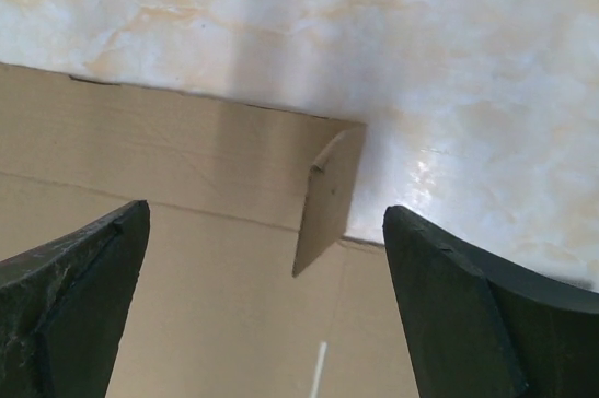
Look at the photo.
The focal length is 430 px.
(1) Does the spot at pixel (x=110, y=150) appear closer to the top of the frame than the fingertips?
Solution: Yes.
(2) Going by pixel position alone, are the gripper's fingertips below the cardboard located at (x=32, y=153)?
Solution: Yes.
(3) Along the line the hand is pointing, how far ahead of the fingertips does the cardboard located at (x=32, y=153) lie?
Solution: That'd be 0.069 m.
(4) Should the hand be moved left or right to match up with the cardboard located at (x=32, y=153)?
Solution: Left.
